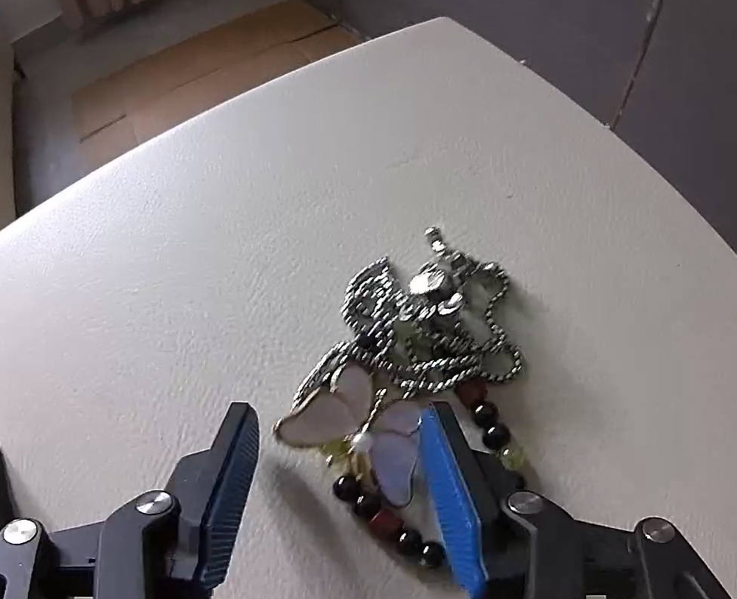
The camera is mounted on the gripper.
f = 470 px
<question>Let me know the depth of point (x=27, y=309). Answer in inches.</question>
<answer>5.8 in.</answer>
<question>How far does point (x=659, y=61) lie from the point of view of this shot? Answer in inches.</question>
<answer>16.1 in.</answer>
<question>How far into the scene is point (x=291, y=338), counting from the camera? Answer in inches.</question>
<answer>5.5 in.</answer>
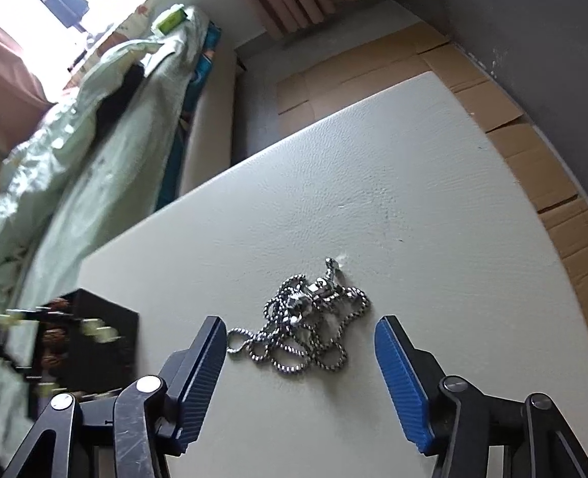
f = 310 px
<question>Let me know the depth of point (x=213, y=39). Answer in inches.</question>
<answer>43.2 in.</answer>
<question>How far does point (x=232, y=71) lie from the point of view of this shot? Answer in inches.</question>
<answer>47.5 in.</answer>
<question>How far into the scene is point (x=177, y=25), counting from the camera? Answer in inches.</question>
<answer>37.5 in.</answer>
